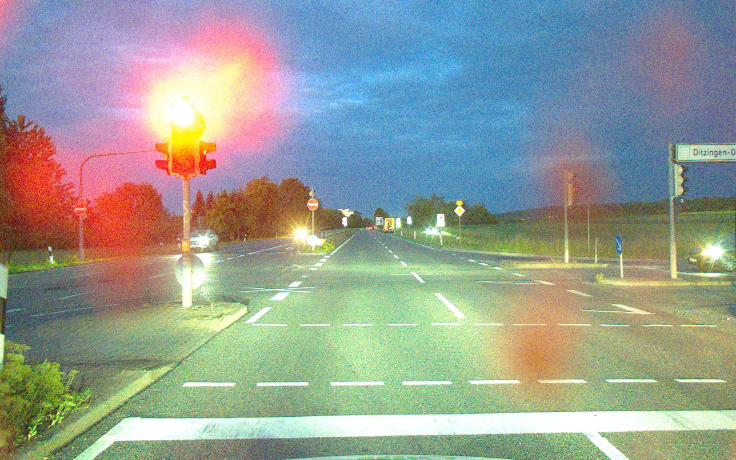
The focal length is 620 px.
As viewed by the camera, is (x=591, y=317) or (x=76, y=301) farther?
(x=76, y=301)

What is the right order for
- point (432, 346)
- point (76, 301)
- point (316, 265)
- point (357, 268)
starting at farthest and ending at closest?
point (316, 265) → point (357, 268) → point (76, 301) → point (432, 346)

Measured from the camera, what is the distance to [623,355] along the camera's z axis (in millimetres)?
7540

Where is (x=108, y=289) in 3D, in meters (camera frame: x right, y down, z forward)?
(-7.11, 1.61, 16.59)

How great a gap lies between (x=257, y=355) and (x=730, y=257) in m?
21.1

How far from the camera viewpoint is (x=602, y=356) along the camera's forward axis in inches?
292

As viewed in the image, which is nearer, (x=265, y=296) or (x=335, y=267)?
(x=265, y=296)

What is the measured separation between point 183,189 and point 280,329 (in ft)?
9.86

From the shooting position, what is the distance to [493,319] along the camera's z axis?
10515mm

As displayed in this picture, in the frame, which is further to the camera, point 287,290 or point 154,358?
point 287,290

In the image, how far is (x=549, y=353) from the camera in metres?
7.58

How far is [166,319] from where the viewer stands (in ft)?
31.8

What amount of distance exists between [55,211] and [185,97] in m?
32.2

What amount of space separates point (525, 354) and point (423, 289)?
8.05 m

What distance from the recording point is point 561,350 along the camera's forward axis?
7803 mm

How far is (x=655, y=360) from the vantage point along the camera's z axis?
730 centimetres

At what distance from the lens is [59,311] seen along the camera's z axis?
464 inches

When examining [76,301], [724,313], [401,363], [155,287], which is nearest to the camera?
[401,363]

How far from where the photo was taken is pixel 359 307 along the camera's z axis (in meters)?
11.8

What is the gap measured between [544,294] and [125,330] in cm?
956

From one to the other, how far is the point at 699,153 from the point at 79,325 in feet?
54.4

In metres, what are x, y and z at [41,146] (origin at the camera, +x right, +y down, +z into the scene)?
(-20.64, -4.72, 38.39)

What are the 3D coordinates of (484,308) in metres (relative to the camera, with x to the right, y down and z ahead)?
(2.11, 1.50, 11.86)
